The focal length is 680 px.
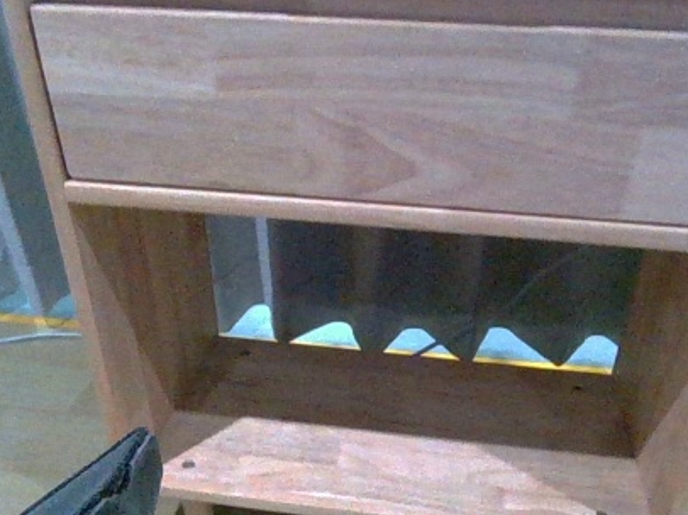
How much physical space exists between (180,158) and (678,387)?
19.72 inches

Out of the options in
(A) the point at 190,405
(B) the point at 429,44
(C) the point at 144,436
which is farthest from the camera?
(A) the point at 190,405

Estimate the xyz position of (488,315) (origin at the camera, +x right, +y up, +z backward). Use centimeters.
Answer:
(19.9, -8.1, -92.1)

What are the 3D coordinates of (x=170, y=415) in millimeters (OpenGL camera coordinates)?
(-213, -195, -822)

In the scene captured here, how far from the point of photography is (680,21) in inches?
16.60

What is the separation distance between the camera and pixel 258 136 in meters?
0.51

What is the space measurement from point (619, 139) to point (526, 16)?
10.5cm

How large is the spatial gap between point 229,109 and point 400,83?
0.13 metres

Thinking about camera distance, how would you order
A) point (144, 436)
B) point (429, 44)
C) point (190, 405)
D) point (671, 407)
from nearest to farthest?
1. point (144, 436)
2. point (429, 44)
3. point (671, 407)
4. point (190, 405)

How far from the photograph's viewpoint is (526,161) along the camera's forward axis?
0.48 meters

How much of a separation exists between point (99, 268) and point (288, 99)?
0.809 feet

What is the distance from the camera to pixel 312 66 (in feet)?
1.56

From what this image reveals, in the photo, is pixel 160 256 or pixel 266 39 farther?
pixel 160 256

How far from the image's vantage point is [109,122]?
528 millimetres

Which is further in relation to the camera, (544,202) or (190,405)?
(190,405)

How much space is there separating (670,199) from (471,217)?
0.14 meters

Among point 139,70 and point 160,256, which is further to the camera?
point 160,256

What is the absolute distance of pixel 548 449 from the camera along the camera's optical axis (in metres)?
0.78

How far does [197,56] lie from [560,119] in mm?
254

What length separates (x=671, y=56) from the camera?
0.43 metres

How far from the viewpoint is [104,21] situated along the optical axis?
1.611 feet

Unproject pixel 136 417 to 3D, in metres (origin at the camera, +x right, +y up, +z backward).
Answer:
(-0.222, -0.172, -0.719)

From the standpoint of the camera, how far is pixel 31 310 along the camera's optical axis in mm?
1315
